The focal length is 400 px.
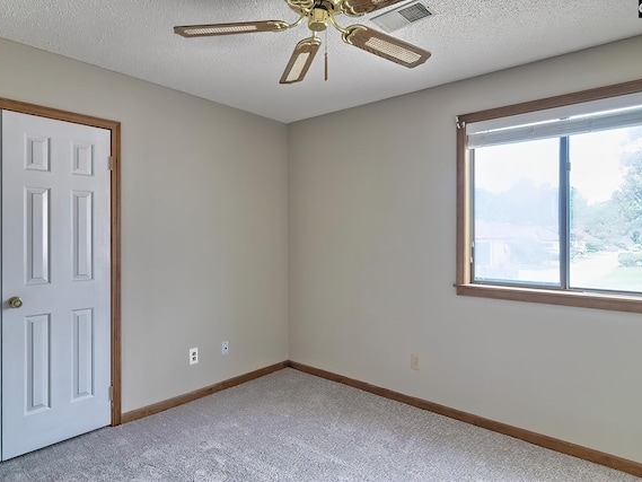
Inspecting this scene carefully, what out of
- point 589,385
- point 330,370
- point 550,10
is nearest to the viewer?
point 550,10

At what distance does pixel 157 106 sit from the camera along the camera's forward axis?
2.98 metres

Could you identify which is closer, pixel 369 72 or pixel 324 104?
pixel 369 72

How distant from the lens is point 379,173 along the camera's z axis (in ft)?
11.0

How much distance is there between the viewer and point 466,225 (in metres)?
2.93

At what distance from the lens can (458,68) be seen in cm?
268

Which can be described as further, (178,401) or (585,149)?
(178,401)

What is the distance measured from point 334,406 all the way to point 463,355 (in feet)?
3.44

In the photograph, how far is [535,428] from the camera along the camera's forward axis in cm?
261

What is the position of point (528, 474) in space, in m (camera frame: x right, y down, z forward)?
(1.16, 1.30, 2.27)

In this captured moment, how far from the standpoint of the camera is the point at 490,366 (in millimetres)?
2799

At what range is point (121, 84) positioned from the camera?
2777 millimetres

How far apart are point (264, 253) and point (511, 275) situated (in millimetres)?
2134

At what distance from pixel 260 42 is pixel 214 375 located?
2.59 metres

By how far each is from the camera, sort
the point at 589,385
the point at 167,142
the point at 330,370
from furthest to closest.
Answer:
the point at 330,370
the point at 167,142
the point at 589,385

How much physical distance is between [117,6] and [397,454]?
2885mm

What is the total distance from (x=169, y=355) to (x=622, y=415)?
2.98 meters

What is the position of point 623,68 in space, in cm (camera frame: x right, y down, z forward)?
(172, -98, 232)

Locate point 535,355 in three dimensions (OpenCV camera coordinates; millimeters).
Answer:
(1380, 735, 2619)

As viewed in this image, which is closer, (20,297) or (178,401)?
(20,297)

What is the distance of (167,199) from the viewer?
120 inches

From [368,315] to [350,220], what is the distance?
84 cm

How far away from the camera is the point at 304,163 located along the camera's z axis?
3921mm
